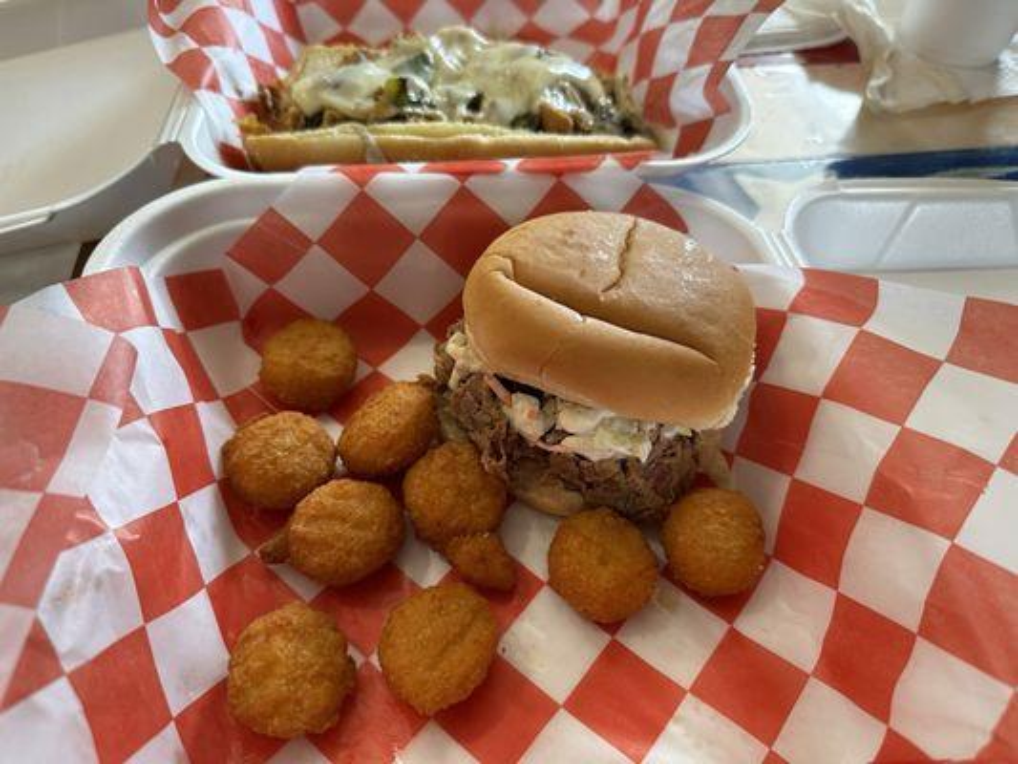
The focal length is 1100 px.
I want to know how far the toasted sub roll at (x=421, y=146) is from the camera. 46.1 centimetres
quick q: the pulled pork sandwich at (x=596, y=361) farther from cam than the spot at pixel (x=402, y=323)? No
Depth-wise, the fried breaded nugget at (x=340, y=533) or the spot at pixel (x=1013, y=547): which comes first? The spot at pixel (x=1013, y=547)
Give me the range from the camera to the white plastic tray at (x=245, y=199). 40.4 centimetres
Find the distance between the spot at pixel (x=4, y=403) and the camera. 30.1 centimetres
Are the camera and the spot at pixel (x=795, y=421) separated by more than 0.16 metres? Yes
